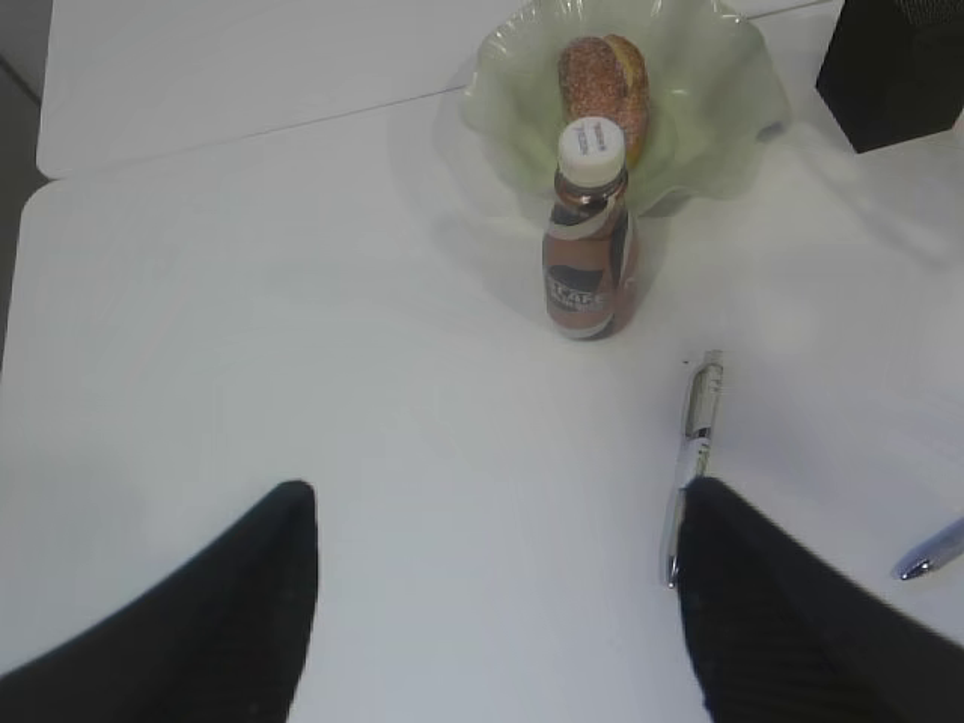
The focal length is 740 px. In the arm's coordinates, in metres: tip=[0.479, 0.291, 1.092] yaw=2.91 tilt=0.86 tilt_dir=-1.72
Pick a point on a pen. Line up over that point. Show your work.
Pen: at (708, 380)
Where the gripper would land: (544, 676)
Offset right in the picture ≈ 0.106 m
Offset up in the picture ≈ 0.164 m
Picture right, in the arm's axes = (cos(yaw), sin(yaw)) = (cos(2.91), sin(2.91)) = (-0.973, 0.230)
Picture up, in the arm's axes = (-sin(yaw), cos(yaw)) = (-0.230, -0.973)
Move = offset right × picture right + offset up × picture up = 0.106 × (-0.973, 0.230) + 0.164 × (-0.230, -0.973) = (-0.141, -0.135) m
Goal = tip + move = (0.479, 0.291) + (-0.141, -0.135) = (0.338, 0.156) m
Distance to move = √((-0.141)² + (-0.135)²) = 0.195 m
Lined up before moving (within 0.02 m)? 0.195 ≥ 0.02, so no
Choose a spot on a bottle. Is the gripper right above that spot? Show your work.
Bottle: at (591, 247)
Where the gripper would land: (544, 676)
Offset right in the picture ≈ 0.034 m
Offset up in the picture ≈ 0.202 m
Picture right, in the arm's axes = (cos(yaw), sin(yaw)) = (cos(2.91), sin(2.91)) = (-0.973, 0.230)
Picture up, in the arm's axes = (-sin(yaw), cos(yaw)) = (-0.230, -0.973)
Move = offset right × picture right + offset up × picture up = 0.034 × (-0.973, 0.230) + 0.202 × (-0.230, -0.973) = (-0.080, -0.189) m
Goal = tip + move = (0.479, 0.291) + (-0.080, -0.189) = (0.399, 0.102) m
Distance to move = √((-0.080)² + (-0.189)²) = 0.205 m
Lined up (within 0.02 m)? 0.205 ≥ 0.02, so no
